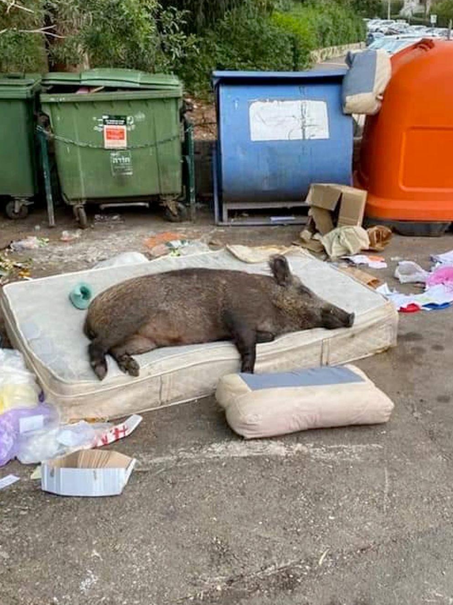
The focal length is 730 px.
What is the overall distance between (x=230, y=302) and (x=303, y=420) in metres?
0.92

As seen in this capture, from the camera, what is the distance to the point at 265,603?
2.58 m

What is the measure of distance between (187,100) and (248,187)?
1420 millimetres

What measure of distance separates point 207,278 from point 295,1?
30156 millimetres

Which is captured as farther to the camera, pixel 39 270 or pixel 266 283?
pixel 39 270

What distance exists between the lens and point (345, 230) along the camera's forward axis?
21.4 feet

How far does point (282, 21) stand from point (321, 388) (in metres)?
17.7

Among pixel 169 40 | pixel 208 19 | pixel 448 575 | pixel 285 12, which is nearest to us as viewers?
pixel 448 575

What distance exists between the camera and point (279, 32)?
1728 centimetres

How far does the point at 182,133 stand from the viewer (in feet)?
24.0

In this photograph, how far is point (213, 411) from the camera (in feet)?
12.6

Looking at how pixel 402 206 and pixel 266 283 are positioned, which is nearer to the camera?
pixel 266 283

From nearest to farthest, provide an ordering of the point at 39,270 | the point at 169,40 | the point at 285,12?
the point at 39,270
the point at 169,40
the point at 285,12

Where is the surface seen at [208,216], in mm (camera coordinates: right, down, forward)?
(-186, -921, 7829)

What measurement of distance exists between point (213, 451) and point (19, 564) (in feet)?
3.45

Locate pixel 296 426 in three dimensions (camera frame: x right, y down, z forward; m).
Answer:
(0.34, 0.60, 3.55)

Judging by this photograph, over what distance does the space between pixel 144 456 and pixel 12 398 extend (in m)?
0.76

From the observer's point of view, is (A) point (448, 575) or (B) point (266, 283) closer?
(A) point (448, 575)

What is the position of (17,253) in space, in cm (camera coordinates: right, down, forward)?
(-187, -44, 663)

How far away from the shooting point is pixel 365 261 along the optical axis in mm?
6298

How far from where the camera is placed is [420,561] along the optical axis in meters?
2.78

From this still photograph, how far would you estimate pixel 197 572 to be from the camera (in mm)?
2741

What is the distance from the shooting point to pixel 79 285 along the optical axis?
465cm
